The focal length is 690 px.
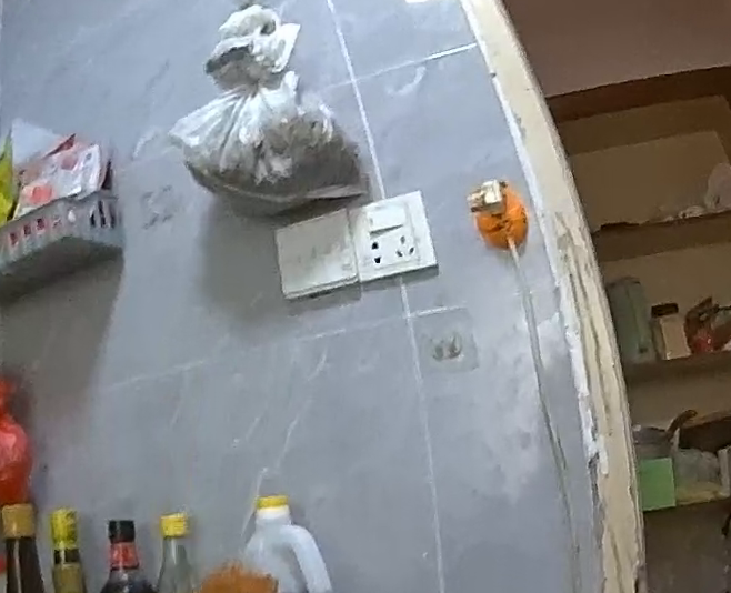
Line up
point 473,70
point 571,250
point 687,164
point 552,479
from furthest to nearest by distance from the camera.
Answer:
point 687,164
point 473,70
point 571,250
point 552,479

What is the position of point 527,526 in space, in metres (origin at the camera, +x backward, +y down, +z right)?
(-0.621, 0.207, 0.163)

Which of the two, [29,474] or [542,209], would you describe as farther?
[29,474]

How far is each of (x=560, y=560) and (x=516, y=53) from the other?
545 millimetres

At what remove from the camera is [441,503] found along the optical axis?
0.649 m

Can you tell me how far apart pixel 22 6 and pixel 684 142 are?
6.096 feet

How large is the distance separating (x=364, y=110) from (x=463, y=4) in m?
0.195

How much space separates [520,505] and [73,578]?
47.2cm

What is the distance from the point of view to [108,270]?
0.847m

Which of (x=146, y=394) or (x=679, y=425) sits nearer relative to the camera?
(x=146, y=394)

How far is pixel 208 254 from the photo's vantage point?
0.802 meters

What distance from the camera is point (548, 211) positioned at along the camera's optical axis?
2.311ft

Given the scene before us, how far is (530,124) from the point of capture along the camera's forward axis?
73.4 cm

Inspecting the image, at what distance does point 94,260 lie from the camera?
841mm

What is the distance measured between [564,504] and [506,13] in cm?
57.3

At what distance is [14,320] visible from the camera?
885 millimetres

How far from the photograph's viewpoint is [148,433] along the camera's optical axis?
76.8 centimetres

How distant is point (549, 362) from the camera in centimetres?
65.9

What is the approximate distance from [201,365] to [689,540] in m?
1.523

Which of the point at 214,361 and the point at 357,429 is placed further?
the point at 214,361

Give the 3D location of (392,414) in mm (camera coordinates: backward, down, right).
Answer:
(-686, 117, 28)

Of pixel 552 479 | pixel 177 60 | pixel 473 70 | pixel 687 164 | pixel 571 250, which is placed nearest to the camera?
pixel 552 479

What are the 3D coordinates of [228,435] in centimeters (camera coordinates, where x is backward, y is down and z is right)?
(-73.4, 15.4, -15.1)
